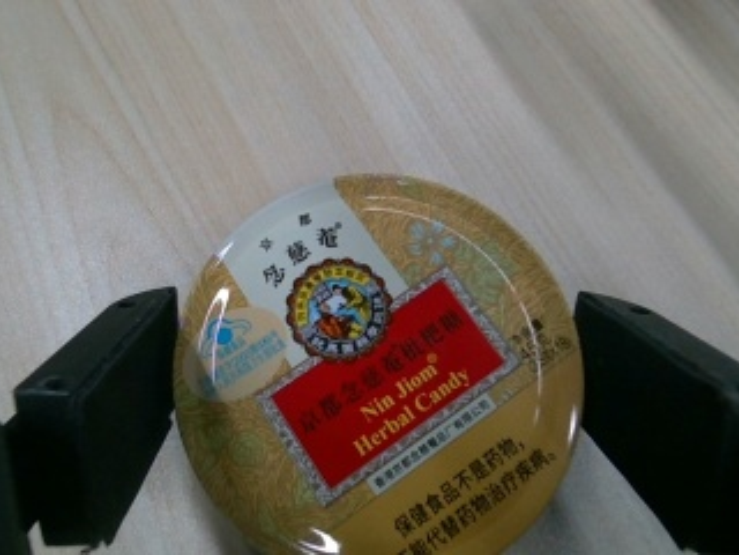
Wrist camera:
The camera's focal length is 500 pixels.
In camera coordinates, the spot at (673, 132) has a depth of 13 cm.
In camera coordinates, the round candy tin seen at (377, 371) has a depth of 7 cm.
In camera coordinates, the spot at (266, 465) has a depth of 7 cm.
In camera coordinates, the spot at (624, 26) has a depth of 13 cm.
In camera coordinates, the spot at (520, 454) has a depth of 8 cm.
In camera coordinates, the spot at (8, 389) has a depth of 10 cm.
